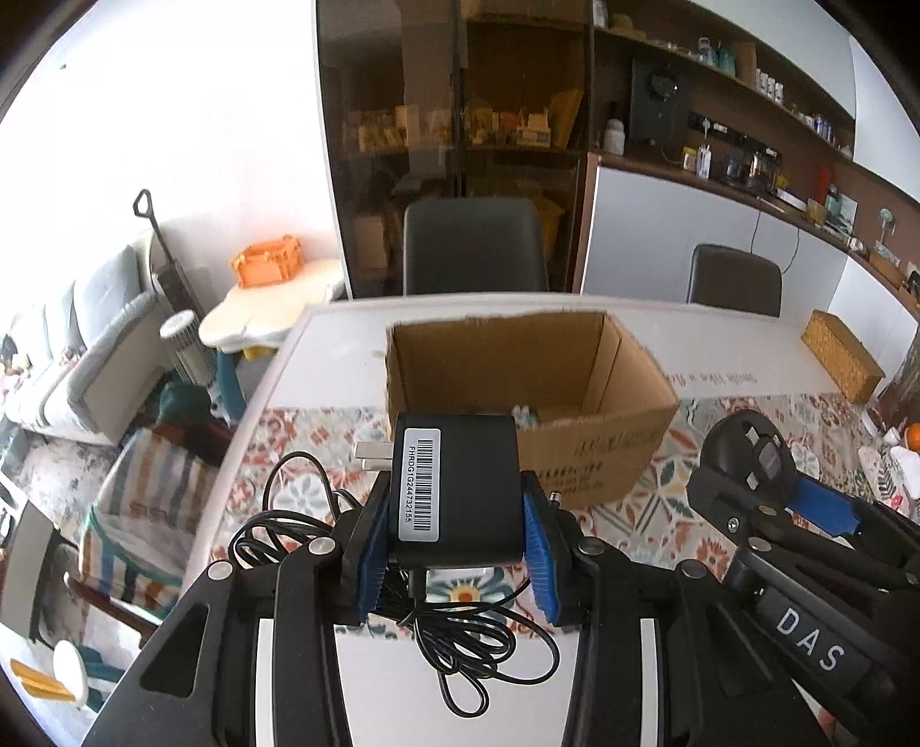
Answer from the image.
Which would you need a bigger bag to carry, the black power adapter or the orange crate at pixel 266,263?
The orange crate
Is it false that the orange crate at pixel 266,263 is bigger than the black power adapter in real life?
No
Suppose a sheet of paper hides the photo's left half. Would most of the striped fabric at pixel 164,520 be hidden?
Yes
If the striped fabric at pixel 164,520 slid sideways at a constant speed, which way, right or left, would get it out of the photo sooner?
Left
